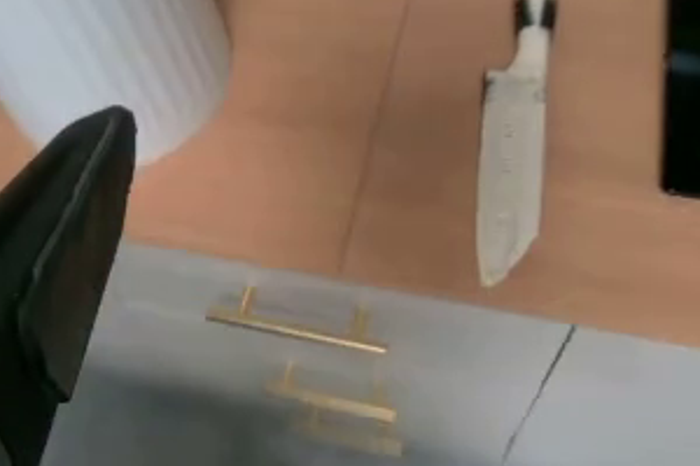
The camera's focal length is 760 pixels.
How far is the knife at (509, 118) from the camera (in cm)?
51.1
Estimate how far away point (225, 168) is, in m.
0.53
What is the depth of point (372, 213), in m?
0.51
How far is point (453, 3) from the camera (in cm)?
59.2
